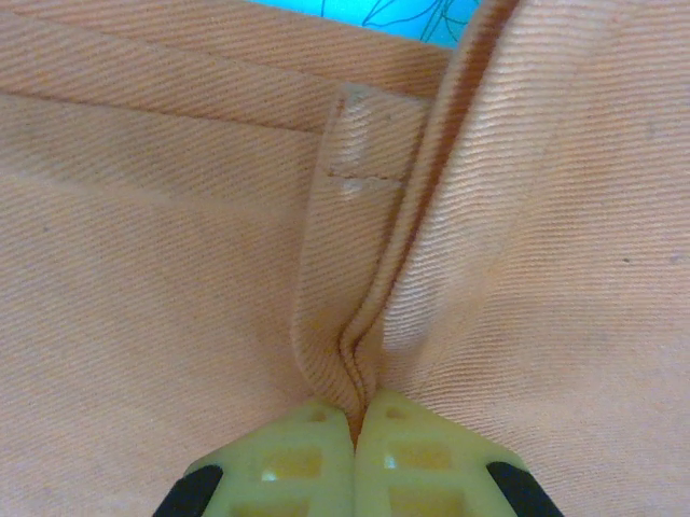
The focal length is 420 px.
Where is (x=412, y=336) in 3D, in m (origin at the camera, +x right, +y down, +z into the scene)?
(0.013, 0.016, 0.086)

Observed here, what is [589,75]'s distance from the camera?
2.84 inches

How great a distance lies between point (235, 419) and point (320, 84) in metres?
0.081

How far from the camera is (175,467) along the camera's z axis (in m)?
0.107

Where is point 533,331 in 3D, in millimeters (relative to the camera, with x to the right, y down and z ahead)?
(40, 16, 92)

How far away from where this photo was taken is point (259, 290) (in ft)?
0.300

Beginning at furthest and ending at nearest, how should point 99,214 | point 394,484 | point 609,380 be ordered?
point 609,380
point 99,214
point 394,484

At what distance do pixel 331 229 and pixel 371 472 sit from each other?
0.041 meters

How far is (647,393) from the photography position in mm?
105

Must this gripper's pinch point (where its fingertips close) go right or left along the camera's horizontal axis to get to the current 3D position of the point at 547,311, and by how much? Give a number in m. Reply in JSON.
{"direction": "right", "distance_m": 0.041}

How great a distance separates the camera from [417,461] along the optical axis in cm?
7.1

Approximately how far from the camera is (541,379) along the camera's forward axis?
97mm

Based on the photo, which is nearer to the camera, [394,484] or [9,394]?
[394,484]

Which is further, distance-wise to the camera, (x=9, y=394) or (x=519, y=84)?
(x=9, y=394)

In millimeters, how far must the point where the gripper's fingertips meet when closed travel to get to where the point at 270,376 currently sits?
23

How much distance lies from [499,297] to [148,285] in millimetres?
75

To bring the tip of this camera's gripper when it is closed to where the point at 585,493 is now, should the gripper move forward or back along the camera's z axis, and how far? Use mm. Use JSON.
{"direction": "forward", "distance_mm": 22}

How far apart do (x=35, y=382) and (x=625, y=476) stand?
0.497 feet

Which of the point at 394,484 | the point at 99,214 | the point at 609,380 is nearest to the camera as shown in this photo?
the point at 394,484

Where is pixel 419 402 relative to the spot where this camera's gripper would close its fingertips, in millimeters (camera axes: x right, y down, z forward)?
(16, -2, 5)

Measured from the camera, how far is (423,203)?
0.076 m

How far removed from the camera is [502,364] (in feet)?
0.310

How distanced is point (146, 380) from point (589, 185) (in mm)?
105

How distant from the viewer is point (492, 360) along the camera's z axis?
9.4 centimetres

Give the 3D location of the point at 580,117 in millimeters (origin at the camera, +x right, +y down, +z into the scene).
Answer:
(42, -26, 76)

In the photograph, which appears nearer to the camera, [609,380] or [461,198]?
[461,198]

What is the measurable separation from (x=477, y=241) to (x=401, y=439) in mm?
38
